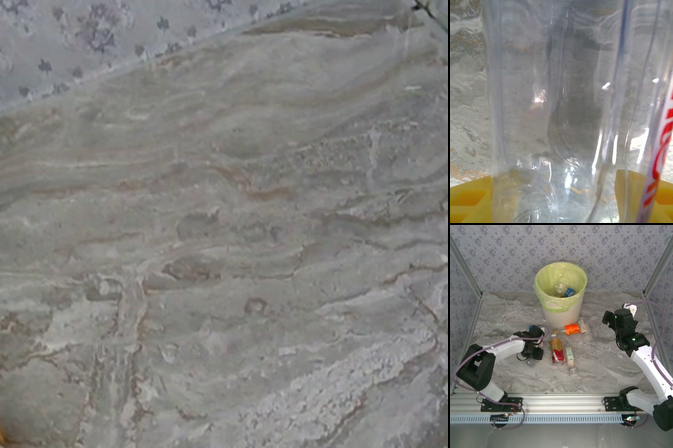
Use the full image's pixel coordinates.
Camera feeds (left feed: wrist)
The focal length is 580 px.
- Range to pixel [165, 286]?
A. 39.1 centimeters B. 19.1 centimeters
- A.
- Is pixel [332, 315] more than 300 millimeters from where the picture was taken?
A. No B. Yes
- B.
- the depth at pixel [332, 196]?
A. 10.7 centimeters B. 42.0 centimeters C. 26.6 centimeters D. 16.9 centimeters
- B.
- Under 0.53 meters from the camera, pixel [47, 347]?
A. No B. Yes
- B.
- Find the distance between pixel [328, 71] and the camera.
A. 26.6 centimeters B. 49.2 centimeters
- B.
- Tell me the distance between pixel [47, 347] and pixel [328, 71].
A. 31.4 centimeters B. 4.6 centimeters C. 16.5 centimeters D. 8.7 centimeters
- A.
